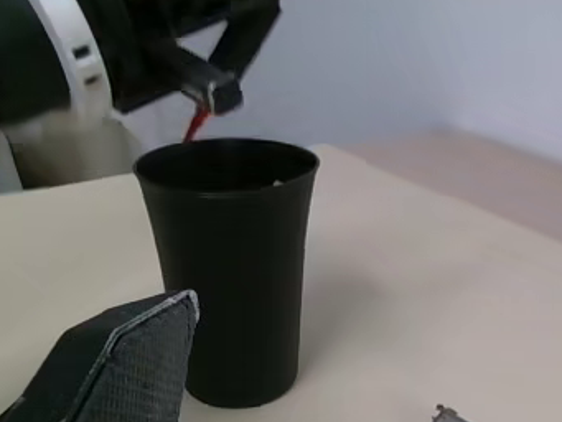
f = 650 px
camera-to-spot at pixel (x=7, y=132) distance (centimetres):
21
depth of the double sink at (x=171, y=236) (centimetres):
Double sink not found.
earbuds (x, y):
Earbuds not found.
